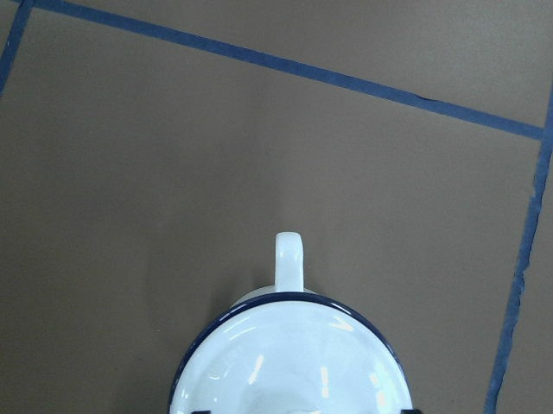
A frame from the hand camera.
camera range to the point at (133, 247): 27.6 centimeters
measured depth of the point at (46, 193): 27.8 centimeters
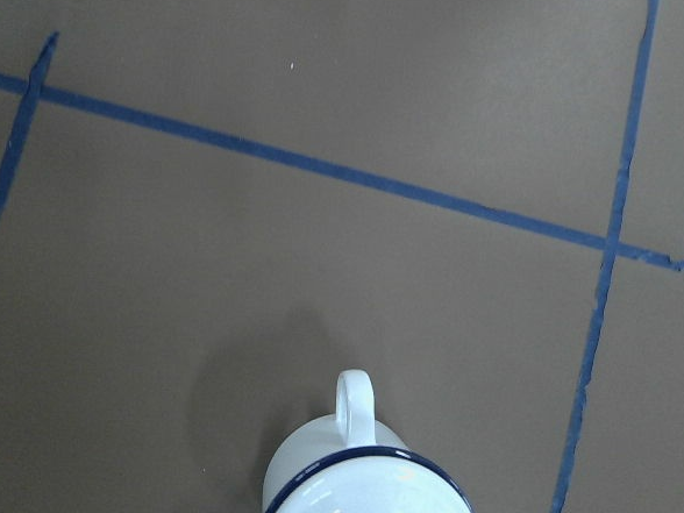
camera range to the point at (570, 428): 36.7 centimeters
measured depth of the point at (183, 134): 34.1 centimeters
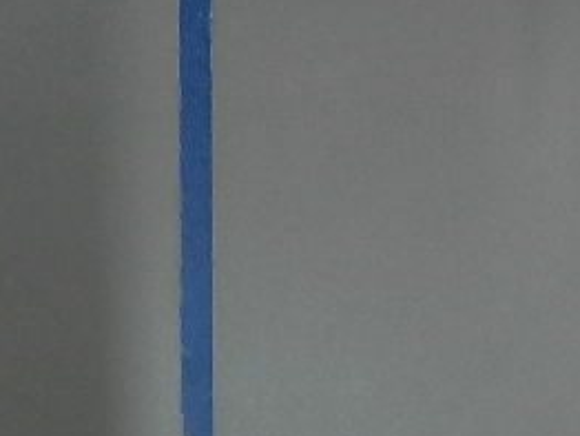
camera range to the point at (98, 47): 32.1 centimeters
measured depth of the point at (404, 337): 33.7 centimeters
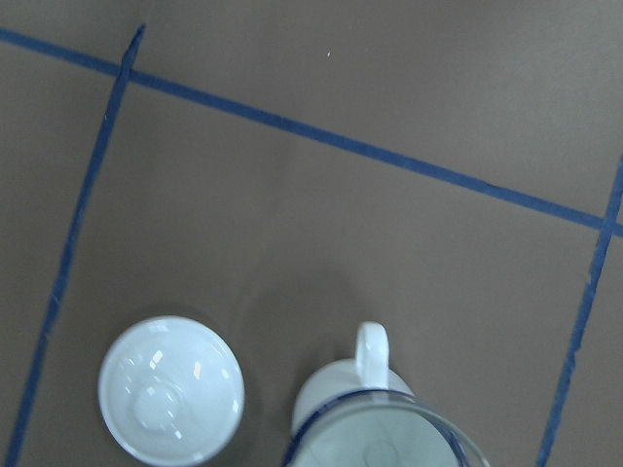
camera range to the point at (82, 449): 34.5 centimeters
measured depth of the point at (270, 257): 34.8 centimeters
